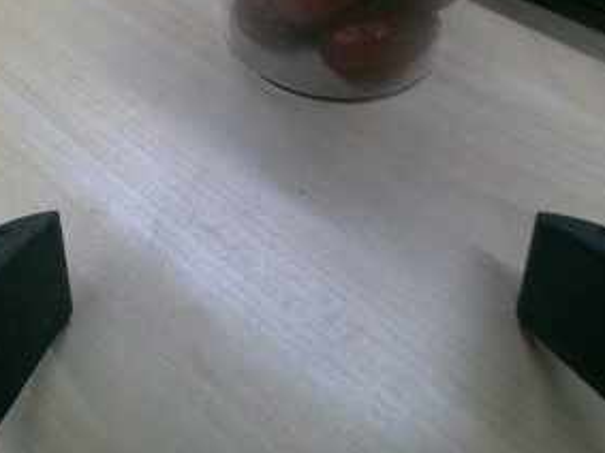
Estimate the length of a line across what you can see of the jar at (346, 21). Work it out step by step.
Actual span ≈ 5.6 cm
Opposite edges: (225, 21), (454, 21)
Span in the image = 454 − 225 = 229 px
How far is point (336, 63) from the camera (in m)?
0.110
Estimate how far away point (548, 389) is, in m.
0.090
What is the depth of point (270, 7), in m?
0.104
